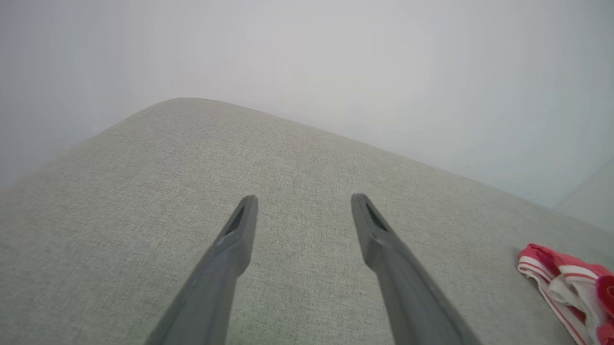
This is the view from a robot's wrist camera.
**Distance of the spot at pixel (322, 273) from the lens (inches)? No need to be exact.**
Looks like 7 inches.

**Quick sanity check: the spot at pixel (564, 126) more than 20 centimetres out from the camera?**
Yes.

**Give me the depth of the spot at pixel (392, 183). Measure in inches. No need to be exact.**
The camera is 12 inches from the spot at pixel (392, 183).

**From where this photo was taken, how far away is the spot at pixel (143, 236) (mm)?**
175 millimetres.

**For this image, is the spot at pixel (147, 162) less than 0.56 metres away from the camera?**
Yes.

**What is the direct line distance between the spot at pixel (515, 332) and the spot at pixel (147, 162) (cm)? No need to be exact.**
Estimated: 37 centimetres.

